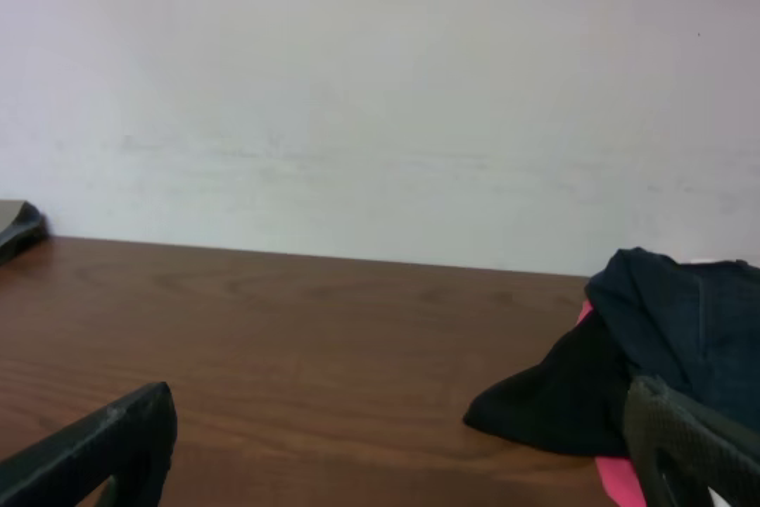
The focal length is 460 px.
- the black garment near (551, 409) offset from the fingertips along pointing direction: 20.5 cm
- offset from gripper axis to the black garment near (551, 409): right by 12.2 cm, then down by 19.2 cm
